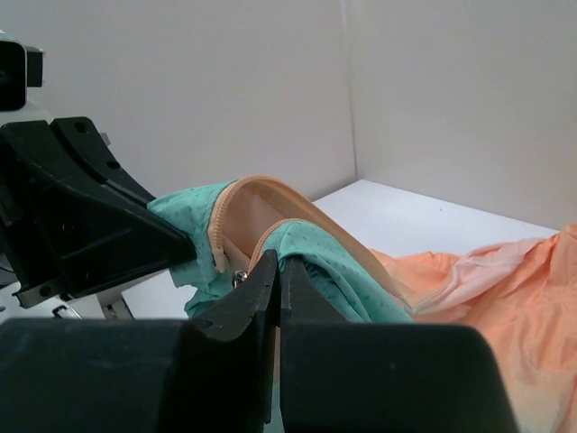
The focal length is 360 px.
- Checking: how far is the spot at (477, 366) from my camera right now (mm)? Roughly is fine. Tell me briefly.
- 31mm, roughly.
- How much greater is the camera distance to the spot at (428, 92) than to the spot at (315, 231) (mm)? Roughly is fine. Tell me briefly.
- 605mm farther.
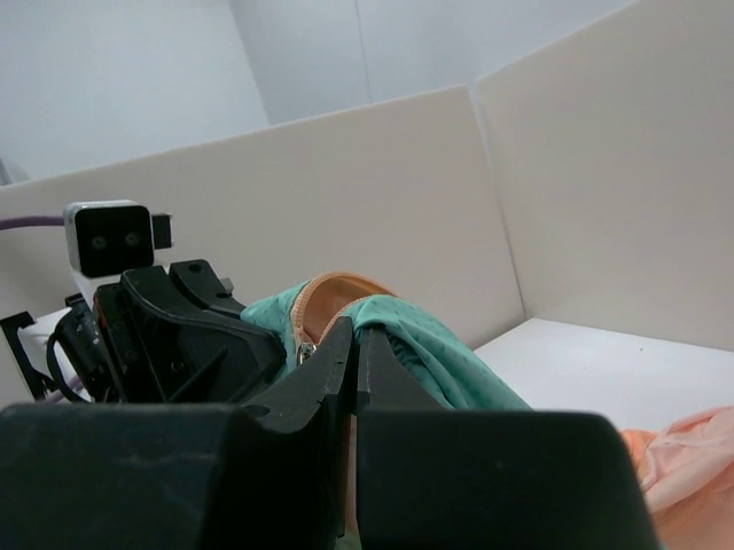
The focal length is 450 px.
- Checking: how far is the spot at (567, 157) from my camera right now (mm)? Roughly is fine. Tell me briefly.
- 801mm, roughly.
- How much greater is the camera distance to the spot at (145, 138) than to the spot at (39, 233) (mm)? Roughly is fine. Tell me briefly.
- 994mm farther.
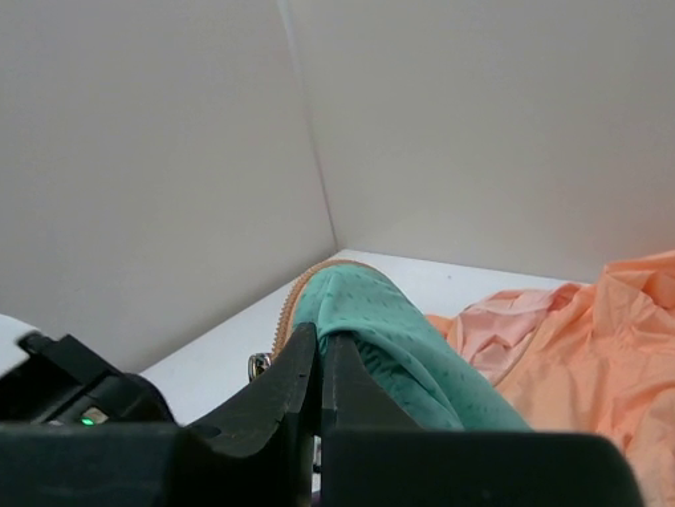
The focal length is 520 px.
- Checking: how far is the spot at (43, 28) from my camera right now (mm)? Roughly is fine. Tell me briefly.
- 659mm, roughly.
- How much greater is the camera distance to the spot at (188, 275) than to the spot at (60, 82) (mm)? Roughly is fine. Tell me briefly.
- 182mm farther.
